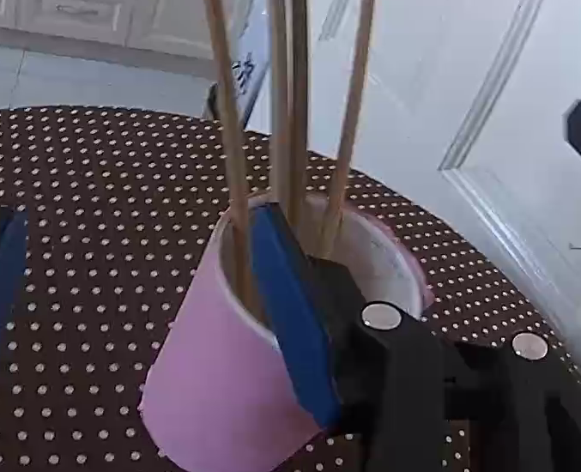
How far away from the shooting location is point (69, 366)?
227mm

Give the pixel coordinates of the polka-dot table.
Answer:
(50, 172)

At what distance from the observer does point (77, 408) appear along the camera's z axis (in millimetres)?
216

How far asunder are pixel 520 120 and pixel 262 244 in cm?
46.7

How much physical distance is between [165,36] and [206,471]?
1755 mm

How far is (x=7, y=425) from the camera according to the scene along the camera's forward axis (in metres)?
0.20

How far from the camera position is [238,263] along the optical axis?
0.18 meters

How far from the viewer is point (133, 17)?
1633 millimetres

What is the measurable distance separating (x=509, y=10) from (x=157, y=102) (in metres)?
1.36

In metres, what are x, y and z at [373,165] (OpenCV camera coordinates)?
(0.112, -0.089, 0.706)

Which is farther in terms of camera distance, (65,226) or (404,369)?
(65,226)

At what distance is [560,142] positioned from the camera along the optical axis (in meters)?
0.46

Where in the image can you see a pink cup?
(221,399)

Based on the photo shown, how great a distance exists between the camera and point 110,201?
1.028 feet

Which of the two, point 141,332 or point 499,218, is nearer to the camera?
point 141,332

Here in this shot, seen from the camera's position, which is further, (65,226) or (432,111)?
(432,111)

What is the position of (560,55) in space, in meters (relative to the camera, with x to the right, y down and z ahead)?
(0.271, -0.147, 0.451)

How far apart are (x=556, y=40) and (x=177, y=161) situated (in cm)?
37.7

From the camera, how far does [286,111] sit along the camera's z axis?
0.19 m
